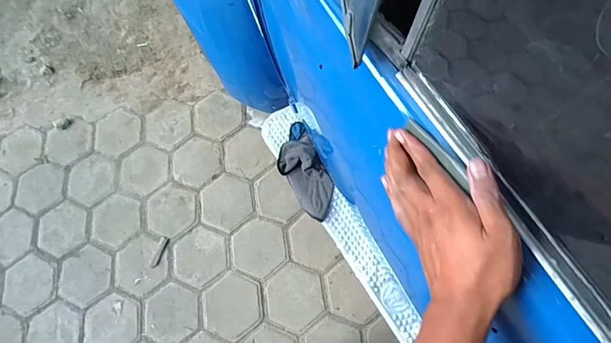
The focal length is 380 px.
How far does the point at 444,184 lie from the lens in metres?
0.40

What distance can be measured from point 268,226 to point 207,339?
0.42m

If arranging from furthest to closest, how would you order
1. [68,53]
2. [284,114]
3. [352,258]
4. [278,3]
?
[68,53], [284,114], [352,258], [278,3]

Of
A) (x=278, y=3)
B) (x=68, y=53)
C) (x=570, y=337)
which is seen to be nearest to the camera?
(x=570, y=337)

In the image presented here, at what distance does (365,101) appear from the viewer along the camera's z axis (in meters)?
0.51

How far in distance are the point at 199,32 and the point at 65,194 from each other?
2.696ft

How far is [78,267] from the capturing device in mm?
1322

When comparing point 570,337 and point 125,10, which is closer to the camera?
point 570,337

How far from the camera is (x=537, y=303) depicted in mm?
378

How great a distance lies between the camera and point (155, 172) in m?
1.39

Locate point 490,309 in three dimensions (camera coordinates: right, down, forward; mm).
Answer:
(173, 128, 351)

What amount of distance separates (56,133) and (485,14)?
5.089 ft

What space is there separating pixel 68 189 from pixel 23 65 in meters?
0.58

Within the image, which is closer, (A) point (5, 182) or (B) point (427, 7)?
(B) point (427, 7)

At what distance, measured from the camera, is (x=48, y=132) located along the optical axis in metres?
1.42

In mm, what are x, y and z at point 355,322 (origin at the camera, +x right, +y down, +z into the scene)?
(160, 479, 1197)

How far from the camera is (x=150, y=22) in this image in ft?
5.18

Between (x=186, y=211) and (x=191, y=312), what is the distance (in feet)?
1.13

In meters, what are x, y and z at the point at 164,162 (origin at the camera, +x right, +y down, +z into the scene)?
(-0.520, -0.032, 1.393)

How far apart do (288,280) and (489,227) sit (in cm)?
98.6

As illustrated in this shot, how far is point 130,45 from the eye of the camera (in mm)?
1555

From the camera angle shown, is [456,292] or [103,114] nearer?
[456,292]

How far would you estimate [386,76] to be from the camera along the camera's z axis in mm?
477
